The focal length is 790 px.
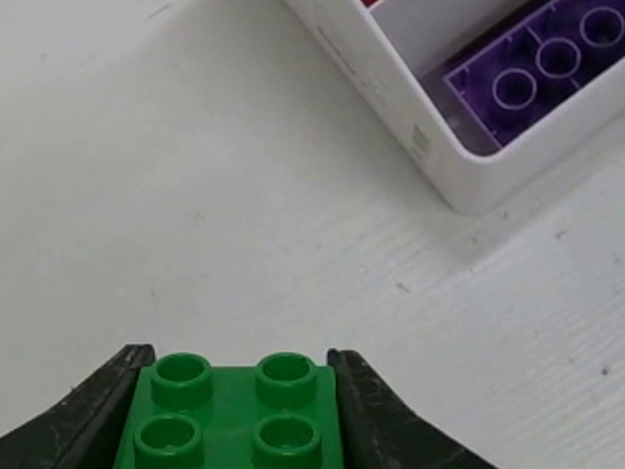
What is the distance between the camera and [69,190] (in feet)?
1.010

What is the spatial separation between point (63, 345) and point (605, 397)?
0.644 feet

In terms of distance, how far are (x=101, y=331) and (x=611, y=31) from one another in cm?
20.3

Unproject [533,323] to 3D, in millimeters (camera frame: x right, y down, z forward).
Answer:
(76, 31, 273)

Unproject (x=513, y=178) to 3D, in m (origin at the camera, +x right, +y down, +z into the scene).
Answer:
(0.063, -0.017, 0.253)

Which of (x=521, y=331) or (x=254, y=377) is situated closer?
(x=254, y=377)

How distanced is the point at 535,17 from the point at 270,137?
104 millimetres

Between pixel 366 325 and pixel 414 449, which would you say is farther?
pixel 366 325

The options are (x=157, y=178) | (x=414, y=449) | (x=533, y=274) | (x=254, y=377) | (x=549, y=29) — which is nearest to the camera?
(x=414, y=449)

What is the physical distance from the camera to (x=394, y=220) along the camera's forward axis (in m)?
0.287

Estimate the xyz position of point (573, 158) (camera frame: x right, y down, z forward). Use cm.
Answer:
(9.1, -2.6, 28.2)

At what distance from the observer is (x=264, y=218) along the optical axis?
29.4 cm

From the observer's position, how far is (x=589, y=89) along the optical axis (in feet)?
0.705

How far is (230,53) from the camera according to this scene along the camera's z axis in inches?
12.19

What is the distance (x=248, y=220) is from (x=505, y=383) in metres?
0.109

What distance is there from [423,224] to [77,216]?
133 millimetres

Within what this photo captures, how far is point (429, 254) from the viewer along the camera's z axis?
0.283m

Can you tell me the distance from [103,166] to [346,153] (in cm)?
9.6

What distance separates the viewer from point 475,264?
280mm

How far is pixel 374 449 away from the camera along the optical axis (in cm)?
9.3

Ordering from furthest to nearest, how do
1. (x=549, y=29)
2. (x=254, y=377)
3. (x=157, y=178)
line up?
(x=157, y=178), (x=549, y=29), (x=254, y=377)

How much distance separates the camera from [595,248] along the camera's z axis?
0.275 meters

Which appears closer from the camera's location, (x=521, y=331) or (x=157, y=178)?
(x=521, y=331)
